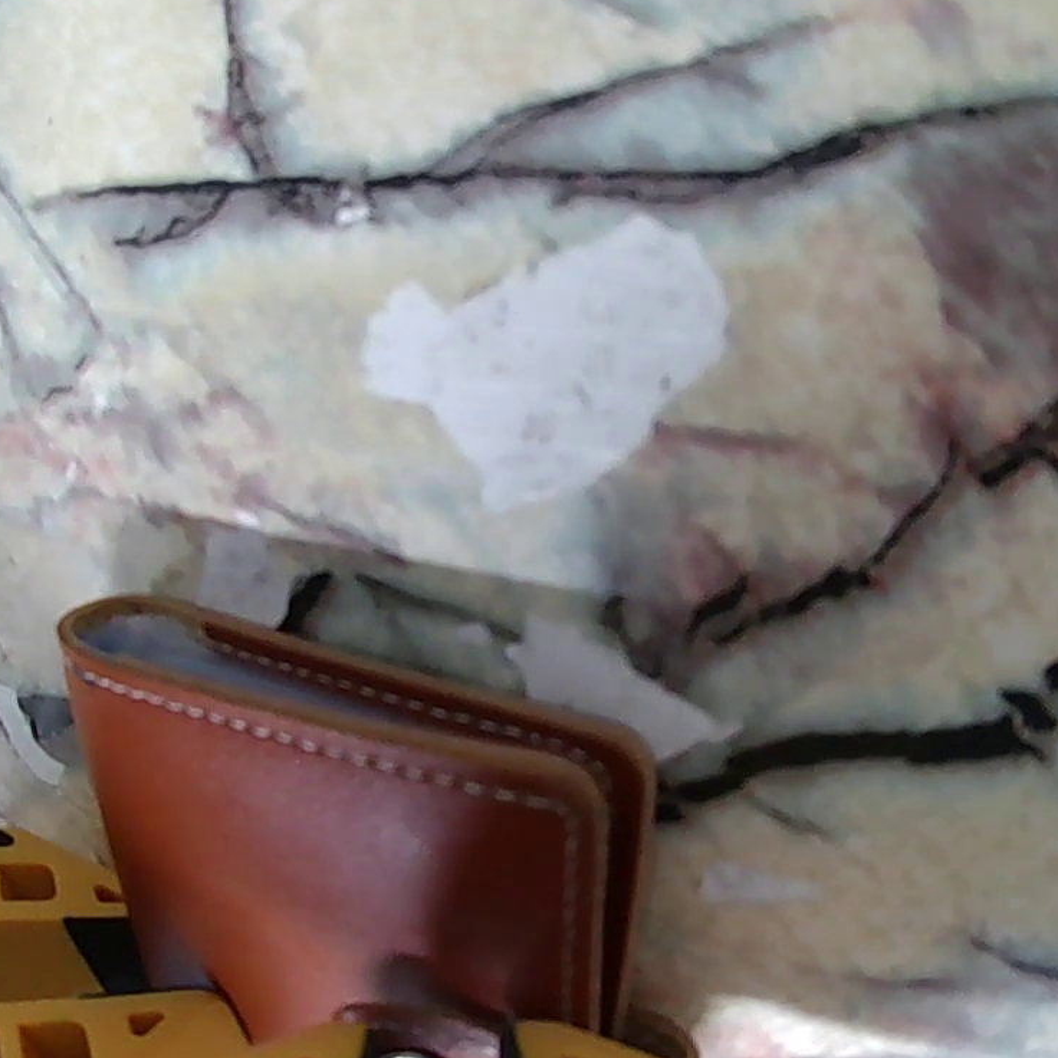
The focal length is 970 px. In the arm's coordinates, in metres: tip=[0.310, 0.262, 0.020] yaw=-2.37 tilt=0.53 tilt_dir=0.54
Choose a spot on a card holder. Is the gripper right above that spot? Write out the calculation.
Card holder: at (328, 830)
Going straight down, the gripper lands at: (479, 968)
Offset right in the image ≈ -0.018 m
Offset up in the image ≈ 0.012 m
Image right, in the arm's axes = (cos(yaw), sin(yaw)) = (cos(-2.37), sin(-2.37)) = (-0.717, -0.697)
Image up, in the arm's axes = (-sin(yaw), cos(yaw)) = (0.697, -0.717)
Move = offset right × image right + offset up × image up = -0.018 × (-0.717, -0.697) + 0.012 × (0.697, -0.717) = (0.021, 0.004) m
Target = tip + move = (0.310, 0.262) + (0.021, 0.004) = (0.331, 0.266) m
Distance to move = √(0.021² + 0.004²) = 0.021 m
Lined up (within 0.02 m)? 0.021 ≥ 0.02, so no
